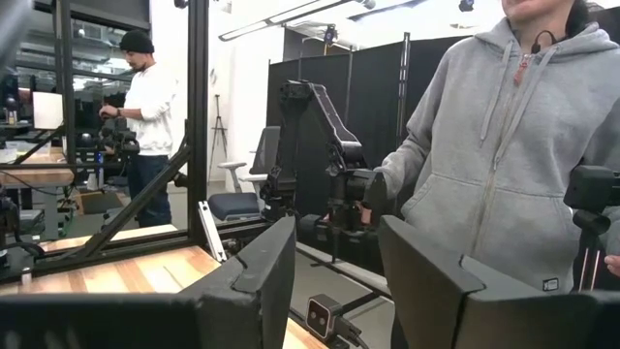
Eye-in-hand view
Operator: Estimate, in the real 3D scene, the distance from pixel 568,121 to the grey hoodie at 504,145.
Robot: around 0.09 meters
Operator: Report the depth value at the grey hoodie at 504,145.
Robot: around 0.53 meters
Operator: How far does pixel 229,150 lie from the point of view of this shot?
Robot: around 4.82 meters
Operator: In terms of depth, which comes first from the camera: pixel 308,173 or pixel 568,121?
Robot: pixel 568,121
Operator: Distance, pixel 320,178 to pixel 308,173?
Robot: around 0.15 meters
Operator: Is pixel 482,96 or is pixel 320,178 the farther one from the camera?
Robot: pixel 320,178
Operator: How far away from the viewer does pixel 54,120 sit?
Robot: around 2.22 meters
